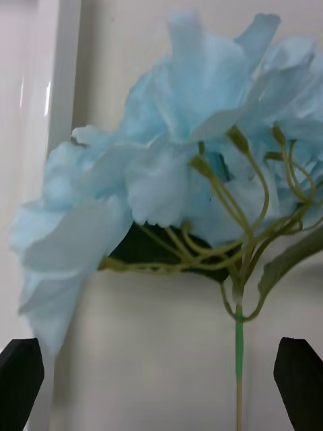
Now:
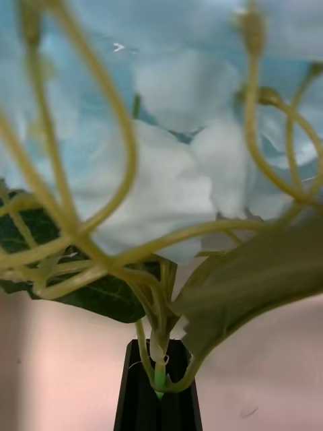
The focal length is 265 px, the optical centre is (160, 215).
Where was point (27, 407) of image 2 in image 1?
[77, 329]
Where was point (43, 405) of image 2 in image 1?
[90, 327]
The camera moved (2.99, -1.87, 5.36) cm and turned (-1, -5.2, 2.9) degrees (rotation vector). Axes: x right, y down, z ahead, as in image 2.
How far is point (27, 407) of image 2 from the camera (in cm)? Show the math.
In image 1: (77, 329)
Lens distortion: small
Corrected for the turn = (77, 329) rotated by (1, 5.2, -2.9) degrees = (109, 324)
Disparity in y = 324 - 407 = -83 px
Pixels from centre = 324 - 215 = 109 px
Depth = (focal length × move down - pixels from centre × move ahead) / disparity = (265 × (-1.87) - 109 × 5.36) / (-83) = (-495.55 - 584.24) / (-83) = -1079.79 / (-83) = 13.0 cm
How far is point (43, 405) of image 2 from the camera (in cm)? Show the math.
In image 1: (90, 327)
Lens distortion: too large to triangulate
Depth ≈ 12.7 cm
